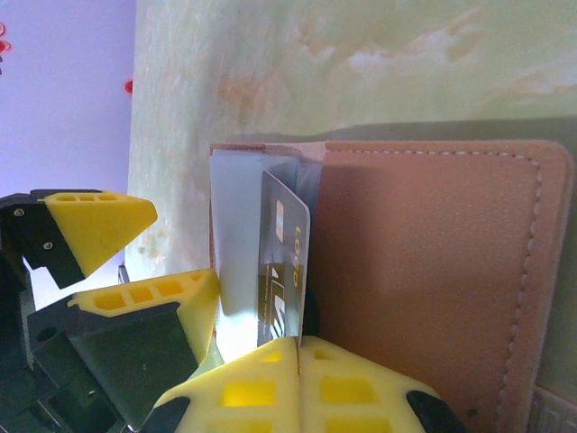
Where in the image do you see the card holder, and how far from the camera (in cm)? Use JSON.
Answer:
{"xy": [424, 271], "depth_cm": 7.6}

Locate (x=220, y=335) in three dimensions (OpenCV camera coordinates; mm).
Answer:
(-36, 59, 176)

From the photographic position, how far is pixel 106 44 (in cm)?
56.1

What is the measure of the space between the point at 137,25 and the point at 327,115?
0.506 m

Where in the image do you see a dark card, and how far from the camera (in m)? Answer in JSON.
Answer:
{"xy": [284, 271], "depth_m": 0.108}

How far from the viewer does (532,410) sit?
2.39 inches

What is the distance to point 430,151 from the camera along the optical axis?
0.250ft

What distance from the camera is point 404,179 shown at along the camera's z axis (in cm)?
8.1

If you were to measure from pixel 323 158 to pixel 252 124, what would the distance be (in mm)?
67

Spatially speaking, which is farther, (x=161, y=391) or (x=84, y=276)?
(x=84, y=276)

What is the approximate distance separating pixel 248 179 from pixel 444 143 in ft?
0.252

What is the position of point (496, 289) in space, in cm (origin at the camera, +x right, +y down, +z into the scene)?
(3.8, 1.3, 6.5)

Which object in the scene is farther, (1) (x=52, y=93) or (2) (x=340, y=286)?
(1) (x=52, y=93)

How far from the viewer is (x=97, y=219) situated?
21.9cm

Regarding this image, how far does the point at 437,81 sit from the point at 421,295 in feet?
0.157

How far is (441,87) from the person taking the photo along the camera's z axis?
0.077 metres

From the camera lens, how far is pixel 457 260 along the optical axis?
0.232 ft

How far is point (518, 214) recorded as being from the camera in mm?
62

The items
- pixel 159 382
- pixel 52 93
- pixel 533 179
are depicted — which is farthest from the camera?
pixel 52 93
